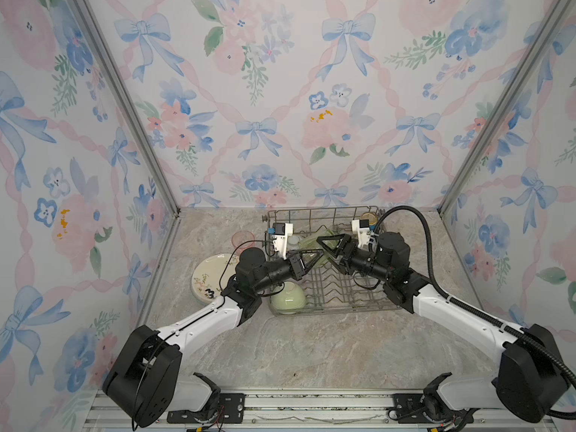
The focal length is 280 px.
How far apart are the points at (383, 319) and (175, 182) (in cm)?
95.1
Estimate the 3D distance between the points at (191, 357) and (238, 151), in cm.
71.9
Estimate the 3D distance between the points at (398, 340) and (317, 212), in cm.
59.8
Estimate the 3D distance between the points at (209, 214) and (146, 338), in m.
0.827
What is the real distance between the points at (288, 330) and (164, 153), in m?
0.783
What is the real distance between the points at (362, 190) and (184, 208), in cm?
78.9
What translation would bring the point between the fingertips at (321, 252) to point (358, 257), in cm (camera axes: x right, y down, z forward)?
8.5, 1.2, -4.3
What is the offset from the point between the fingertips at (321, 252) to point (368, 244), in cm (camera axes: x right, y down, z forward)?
12.1, -1.9, -0.6
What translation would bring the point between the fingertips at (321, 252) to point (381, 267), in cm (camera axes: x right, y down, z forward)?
13.3, 3.4, -7.4
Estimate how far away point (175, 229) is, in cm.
118.4
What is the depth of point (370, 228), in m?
0.736
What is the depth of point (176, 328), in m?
0.483
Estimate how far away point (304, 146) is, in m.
1.038
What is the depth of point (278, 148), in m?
1.043
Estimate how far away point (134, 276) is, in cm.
95.7
